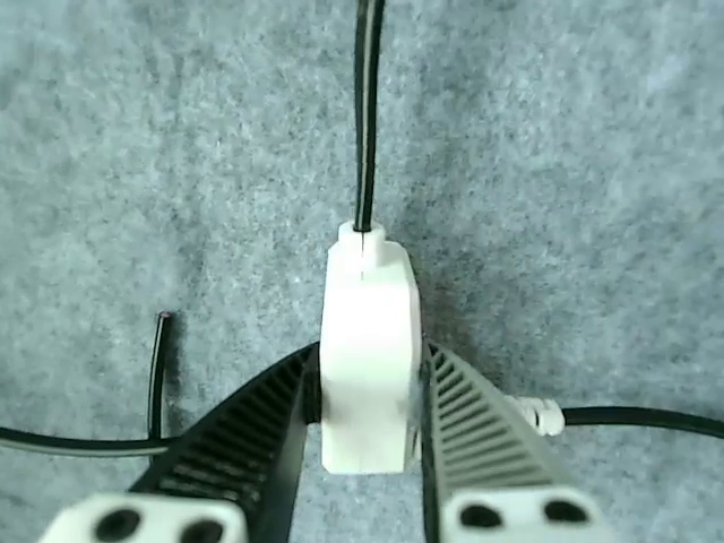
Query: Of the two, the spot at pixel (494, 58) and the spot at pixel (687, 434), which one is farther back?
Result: The spot at pixel (687, 434)
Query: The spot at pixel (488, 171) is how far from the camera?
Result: 0.116 m
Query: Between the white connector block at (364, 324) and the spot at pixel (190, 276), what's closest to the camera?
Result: The white connector block at (364, 324)
